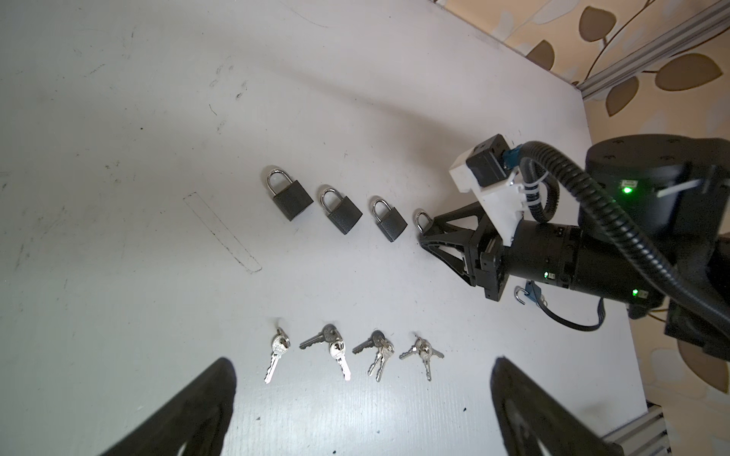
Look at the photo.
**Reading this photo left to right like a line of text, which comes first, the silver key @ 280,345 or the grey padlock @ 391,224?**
the silver key

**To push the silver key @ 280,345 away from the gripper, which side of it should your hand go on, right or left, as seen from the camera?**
right

